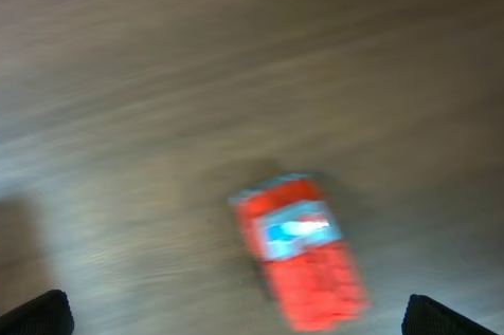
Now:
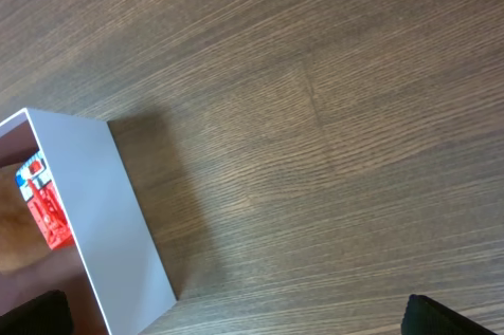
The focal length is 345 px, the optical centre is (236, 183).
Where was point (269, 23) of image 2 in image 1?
[141, 106]
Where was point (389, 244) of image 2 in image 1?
[254, 323]
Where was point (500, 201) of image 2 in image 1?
hidden
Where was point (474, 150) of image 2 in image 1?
hidden
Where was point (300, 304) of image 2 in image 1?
out of view
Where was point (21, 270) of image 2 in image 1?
out of view
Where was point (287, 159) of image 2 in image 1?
[157, 242]
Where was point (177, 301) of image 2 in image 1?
out of view
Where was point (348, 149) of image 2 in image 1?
[217, 233]
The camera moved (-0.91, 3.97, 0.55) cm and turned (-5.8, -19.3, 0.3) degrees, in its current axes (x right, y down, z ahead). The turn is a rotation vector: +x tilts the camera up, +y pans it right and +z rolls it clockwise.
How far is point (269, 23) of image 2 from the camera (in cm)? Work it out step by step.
Same point in image 1: (141, 106)
Lens distortion: small
Without the rotation = (141, 106) rotated by (5.8, 19.3, -0.3) degrees = (258, 72)
Shift in y = 72 - 23 = 49 px
Pixels from centre = 72 - 183 = -111 px
Depth = (focal length · move down - pixels from centre · move ahead) / shift = (345 · 3.97 - (-111) · 0.55) / 49 = (1369.65 - (-61.05)) / 49 = 1430.7 / 49 = 29.2 cm
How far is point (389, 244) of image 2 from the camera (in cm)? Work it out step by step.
Same point in image 1: (254, 323)
Lens distortion: small
Without the rotation = (254, 323) rotated by (5.8, 19.3, -0.3) degrees = (375, 292)
Shift in y = 292 - 244 = 48 px
Pixels from centre = 292 - 183 = 109 px
Depth = (focal length · move down - pixels from centre · move ahead) / shift = (345 · 3.97 - 109 · 0.55) / 48 = (1369.65 - 59.95) / 48 = 1309.7 / 48 = 27.3 cm
